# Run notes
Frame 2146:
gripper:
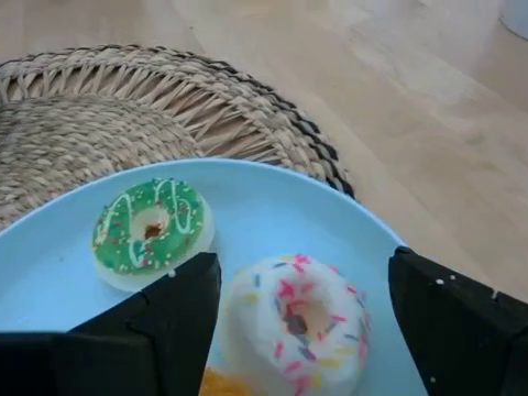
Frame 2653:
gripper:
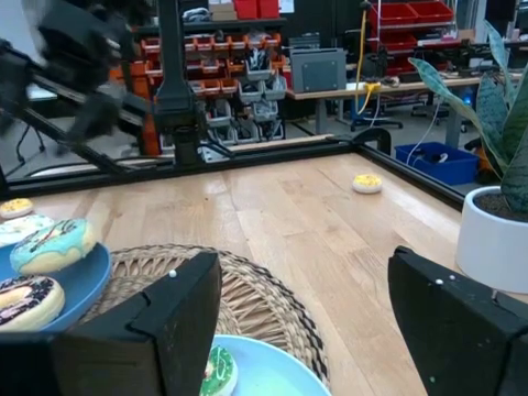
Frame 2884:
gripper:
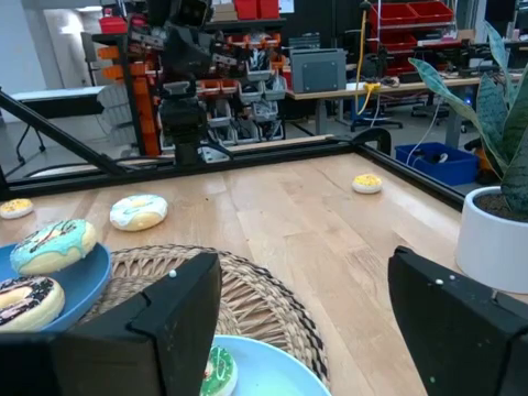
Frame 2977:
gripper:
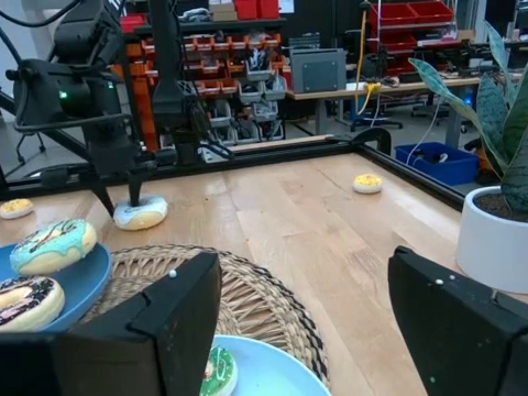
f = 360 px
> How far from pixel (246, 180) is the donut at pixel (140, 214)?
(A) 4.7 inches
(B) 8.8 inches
B
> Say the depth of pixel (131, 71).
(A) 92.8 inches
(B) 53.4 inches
A
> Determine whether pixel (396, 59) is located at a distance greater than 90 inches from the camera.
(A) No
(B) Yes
B
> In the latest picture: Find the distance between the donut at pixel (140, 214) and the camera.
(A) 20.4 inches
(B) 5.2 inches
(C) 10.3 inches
A
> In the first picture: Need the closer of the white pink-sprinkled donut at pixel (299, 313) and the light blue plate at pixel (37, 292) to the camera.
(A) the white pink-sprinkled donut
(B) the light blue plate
A
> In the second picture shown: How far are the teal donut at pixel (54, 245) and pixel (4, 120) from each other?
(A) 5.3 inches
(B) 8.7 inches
A
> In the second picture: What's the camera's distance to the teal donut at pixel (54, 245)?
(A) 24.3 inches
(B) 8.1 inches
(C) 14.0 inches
C
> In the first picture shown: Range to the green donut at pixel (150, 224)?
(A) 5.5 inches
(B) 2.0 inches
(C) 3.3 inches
A
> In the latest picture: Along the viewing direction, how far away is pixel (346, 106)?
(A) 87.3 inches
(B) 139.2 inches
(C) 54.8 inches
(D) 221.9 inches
B
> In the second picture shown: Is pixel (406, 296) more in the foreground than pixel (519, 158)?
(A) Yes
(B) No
A
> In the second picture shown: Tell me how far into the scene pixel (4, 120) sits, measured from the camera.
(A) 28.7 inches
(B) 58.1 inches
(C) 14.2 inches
C
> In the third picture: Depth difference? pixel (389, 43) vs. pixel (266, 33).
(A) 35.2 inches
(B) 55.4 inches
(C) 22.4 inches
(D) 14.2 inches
B
